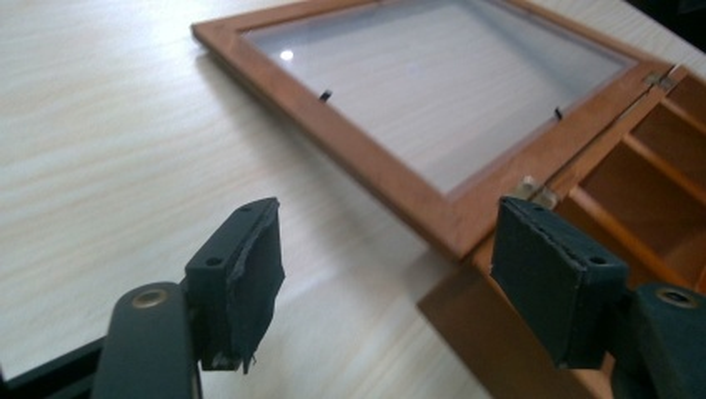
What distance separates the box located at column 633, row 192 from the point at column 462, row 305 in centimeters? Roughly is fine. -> 13
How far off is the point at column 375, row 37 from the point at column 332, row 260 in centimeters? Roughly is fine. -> 18
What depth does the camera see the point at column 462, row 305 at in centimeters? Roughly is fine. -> 14
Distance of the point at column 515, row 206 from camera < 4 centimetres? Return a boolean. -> false
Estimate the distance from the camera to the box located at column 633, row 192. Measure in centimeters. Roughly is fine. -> 19
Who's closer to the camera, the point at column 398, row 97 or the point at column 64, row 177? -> point at column 64, row 177
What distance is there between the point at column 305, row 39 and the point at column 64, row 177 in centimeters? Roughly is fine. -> 17
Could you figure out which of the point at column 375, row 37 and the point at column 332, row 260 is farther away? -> point at column 375, row 37
